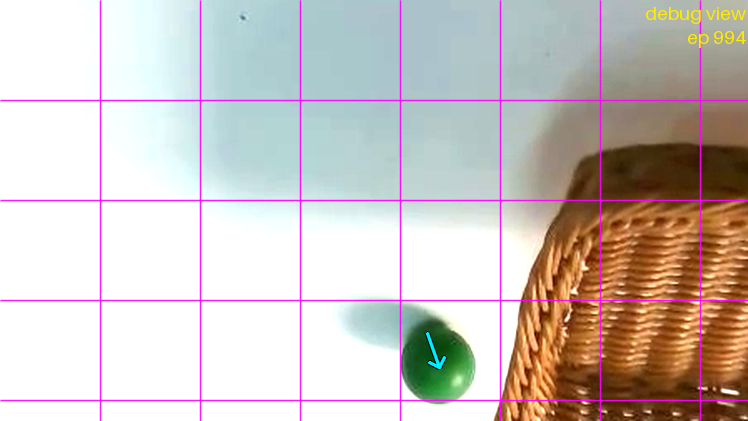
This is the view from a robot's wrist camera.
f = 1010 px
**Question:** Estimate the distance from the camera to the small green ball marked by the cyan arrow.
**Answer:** Relative to the camera, the small green ball marked by the cyan arrow sits at a depth of 22.4 in.

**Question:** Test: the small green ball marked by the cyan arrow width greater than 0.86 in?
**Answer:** yes

